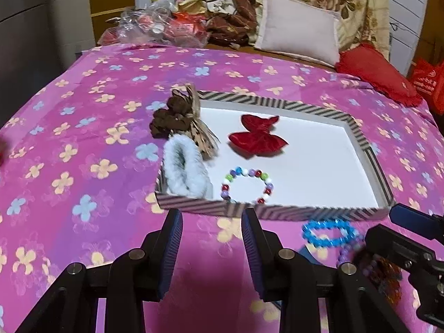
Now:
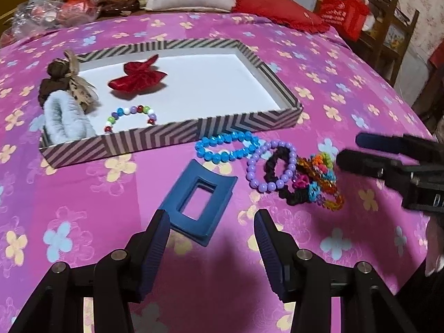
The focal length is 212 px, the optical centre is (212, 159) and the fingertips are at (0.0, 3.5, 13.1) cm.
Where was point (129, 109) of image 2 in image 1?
[248, 171]
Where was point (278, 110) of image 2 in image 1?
[377, 208]
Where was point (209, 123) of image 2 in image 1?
[322, 212]
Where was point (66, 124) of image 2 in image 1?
[189, 176]
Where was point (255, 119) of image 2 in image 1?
[356, 213]
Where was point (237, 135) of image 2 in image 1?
[339, 223]
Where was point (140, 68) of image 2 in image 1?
[261, 127]
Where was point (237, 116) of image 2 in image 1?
[346, 209]
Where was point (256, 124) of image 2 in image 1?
[355, 216]
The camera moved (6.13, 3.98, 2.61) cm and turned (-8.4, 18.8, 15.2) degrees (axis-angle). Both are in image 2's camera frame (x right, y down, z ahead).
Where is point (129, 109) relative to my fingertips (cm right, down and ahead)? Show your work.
In image 1: (248, 171)
Lens distortion: too large to triangulate
Estimated depth: about 26.0 cm
Right of the camera: about -11.0 cm
Down from the camera: about -6.7 cm
From the fingertips = (right, down, depth) - fingertips = (-11.0, -6.7, 26.0) - (0.0, 3.5, 13.1) = (-11.0, -10.2, 12.9) cm
Between the fingers? no
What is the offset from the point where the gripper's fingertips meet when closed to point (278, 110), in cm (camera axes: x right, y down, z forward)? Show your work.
In image 1: (377, 208)
Lens distortion: too large to triangulate
Estimated depth: about 24.7 cm
Right of the camera: about 8.0 cm
Down from the camera: about -6.0 cm
From the fingertips = (right, down, depth) - fingertips = (8.0, -6.0, 24.7) - (0.0, 3.5, 13.1) = (8.0, -9.5, 11.6) cm
Between the fingers? no
